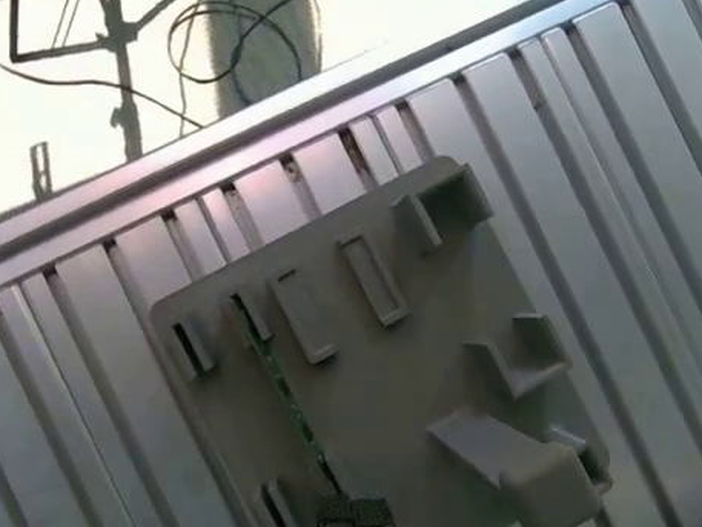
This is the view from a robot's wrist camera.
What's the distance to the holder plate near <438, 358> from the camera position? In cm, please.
36.6 cm

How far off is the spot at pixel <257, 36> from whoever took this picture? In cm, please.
122.9 cm

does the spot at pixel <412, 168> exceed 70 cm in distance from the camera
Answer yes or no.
no

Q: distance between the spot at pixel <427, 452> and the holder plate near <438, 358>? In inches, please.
2.2 in

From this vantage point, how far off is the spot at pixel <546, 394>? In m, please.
0.371 m

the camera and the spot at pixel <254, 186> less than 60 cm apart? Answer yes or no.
yes

